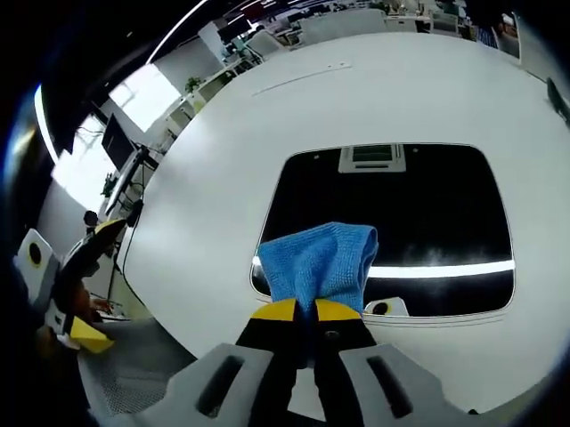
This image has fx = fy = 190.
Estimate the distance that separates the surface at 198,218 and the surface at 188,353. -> 196 millimetres
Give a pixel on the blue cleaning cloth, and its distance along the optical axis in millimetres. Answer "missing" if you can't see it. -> 319,262, 111 millimetres
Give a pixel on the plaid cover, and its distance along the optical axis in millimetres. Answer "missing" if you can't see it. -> missing
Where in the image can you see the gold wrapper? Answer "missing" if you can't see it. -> missing
